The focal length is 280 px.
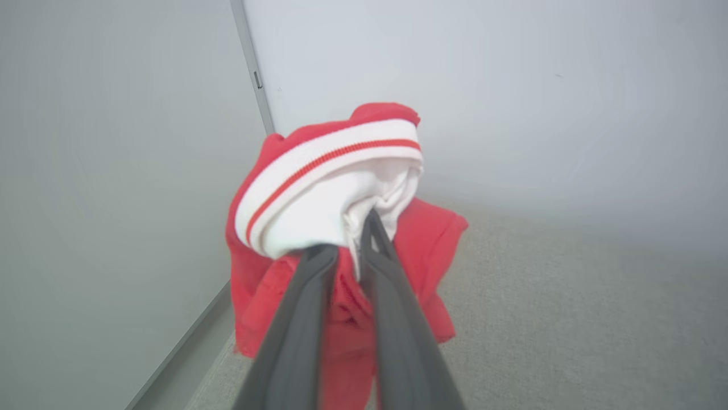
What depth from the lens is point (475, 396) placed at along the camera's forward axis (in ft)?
0.808

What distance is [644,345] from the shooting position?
27.4 cm

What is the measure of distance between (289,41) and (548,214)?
2.067 ft

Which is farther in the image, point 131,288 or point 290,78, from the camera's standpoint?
point 290,78

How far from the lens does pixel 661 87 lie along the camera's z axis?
0.371 m

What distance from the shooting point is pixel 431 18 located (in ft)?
1.456

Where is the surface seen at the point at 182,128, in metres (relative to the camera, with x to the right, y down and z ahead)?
(-0.306, -0.114, 0.469)

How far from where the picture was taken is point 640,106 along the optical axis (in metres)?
0.393

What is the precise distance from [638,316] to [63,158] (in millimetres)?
716

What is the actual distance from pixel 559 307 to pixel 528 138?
294 mm

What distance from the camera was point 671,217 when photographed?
0.455 metres

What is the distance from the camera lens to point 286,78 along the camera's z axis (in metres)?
0.623

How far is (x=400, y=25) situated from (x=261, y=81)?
0.349 metres

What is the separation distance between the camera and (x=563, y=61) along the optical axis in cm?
40.4

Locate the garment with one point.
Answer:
[319, 188]

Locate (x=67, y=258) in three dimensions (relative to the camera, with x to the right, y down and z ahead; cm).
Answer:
(-39.2, 8.3, 35.0)

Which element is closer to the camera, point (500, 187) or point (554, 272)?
point (554, 272)

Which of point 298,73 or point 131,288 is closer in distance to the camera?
point 131,288
